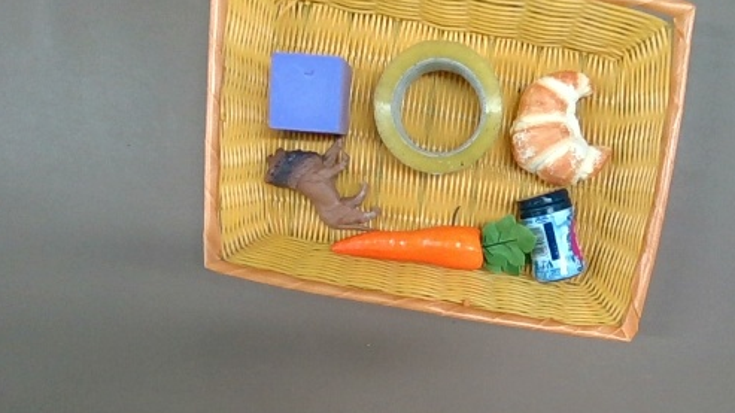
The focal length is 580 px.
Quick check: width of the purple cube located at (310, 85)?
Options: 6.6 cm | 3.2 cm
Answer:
6.6 cm
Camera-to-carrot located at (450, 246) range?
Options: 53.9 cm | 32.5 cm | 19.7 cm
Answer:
53.9 cm
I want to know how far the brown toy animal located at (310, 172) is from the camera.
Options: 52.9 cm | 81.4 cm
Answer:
52.9 cm
